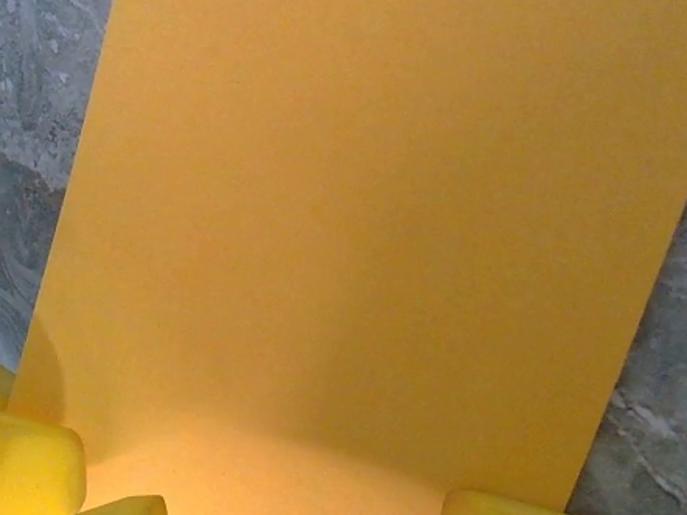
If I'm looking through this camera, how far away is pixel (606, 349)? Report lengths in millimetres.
77 millimetres
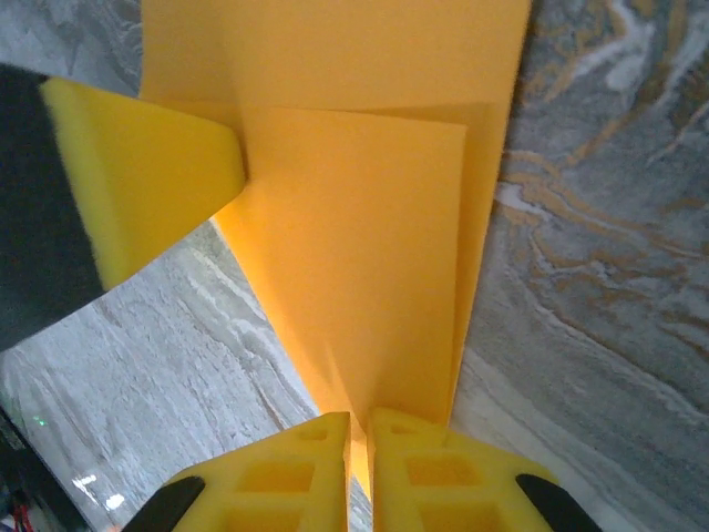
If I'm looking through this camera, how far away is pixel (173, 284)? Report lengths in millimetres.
134 millimetres
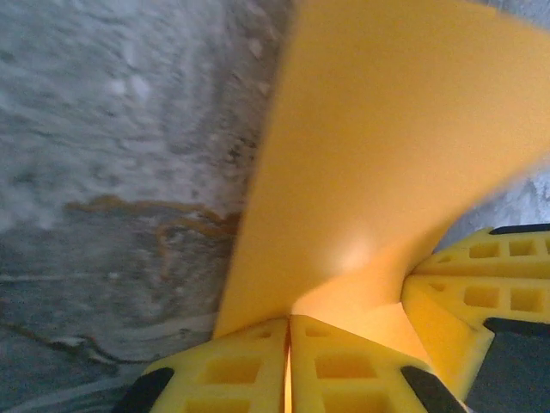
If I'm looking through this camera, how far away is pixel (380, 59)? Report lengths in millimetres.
75 millimetres
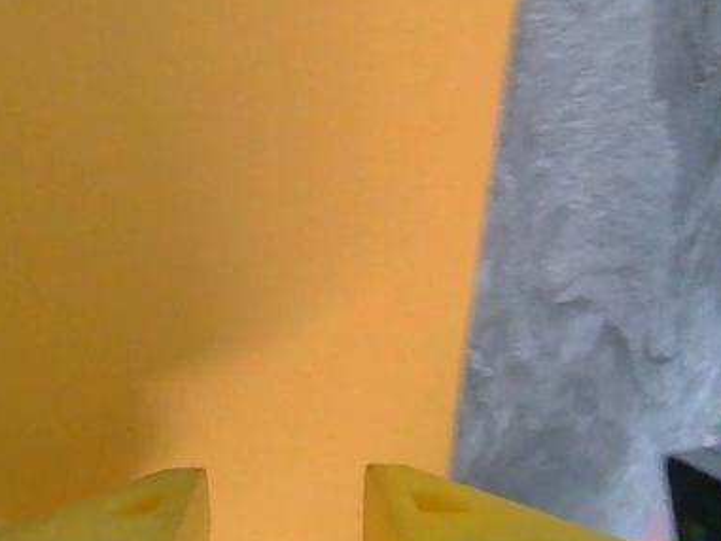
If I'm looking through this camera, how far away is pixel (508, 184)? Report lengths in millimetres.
153 millimetres
